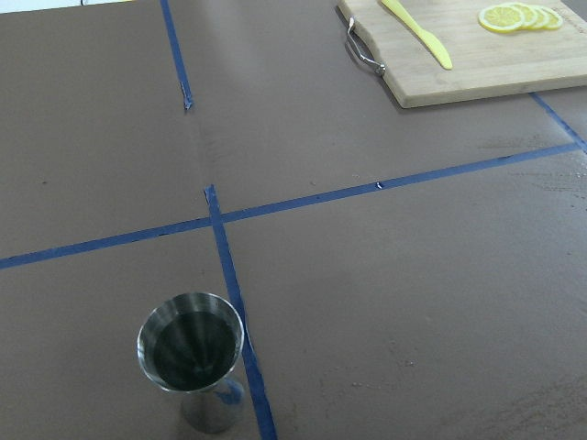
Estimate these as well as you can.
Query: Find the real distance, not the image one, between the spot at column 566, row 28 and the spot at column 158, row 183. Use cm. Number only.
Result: 57.3
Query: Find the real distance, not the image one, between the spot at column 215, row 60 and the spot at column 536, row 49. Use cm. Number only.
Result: 40.3
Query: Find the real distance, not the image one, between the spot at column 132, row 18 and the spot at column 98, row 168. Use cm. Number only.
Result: 26.7
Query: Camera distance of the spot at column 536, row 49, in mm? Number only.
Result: 538
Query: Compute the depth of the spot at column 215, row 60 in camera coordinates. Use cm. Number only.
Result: 51.3
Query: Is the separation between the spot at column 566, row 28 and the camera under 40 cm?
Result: no
